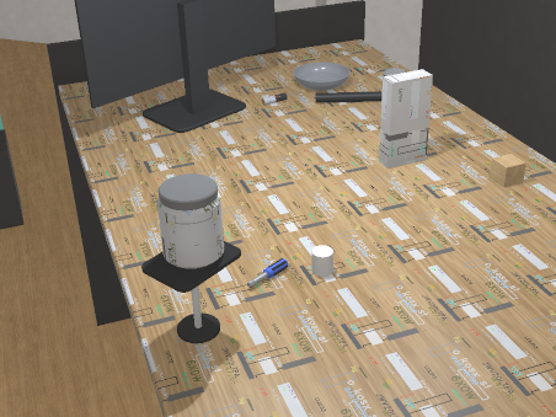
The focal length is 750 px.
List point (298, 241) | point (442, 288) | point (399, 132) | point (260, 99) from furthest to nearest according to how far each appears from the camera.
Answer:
1. point (260, 99)
2. point (399, 132)
3. point (298, 241)
4. point (442, 288)

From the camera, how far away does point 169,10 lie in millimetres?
1699

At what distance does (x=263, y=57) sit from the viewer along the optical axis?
7.213 feet

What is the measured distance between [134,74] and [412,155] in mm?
647

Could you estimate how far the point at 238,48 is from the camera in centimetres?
188.8

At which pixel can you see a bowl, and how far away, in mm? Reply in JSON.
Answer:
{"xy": [321, 75], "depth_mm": 2028}

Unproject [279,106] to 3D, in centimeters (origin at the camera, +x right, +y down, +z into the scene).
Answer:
(0.5, -25.5, 188.0)

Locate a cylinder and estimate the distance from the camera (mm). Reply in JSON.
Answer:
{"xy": [322, 261], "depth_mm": 1240}

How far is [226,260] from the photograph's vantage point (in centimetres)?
107.3

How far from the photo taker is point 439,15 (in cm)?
227.7

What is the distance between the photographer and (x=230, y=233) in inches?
54.31

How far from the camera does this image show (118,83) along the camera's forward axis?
1674 mm

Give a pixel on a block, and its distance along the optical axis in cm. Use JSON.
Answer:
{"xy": [507, 170], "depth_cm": 147.8}

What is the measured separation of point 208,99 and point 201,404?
98.6 centimetres

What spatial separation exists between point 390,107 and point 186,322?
0.634m

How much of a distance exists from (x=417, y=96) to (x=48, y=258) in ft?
5.831

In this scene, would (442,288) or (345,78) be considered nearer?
(442,288)

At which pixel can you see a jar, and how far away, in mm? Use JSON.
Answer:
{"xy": [191, 220], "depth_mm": 1010}

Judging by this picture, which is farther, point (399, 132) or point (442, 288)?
point (399, 132)

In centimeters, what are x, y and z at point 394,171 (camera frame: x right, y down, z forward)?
(24.0, -7.7, 156.7)

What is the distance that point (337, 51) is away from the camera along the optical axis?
7.302 feet
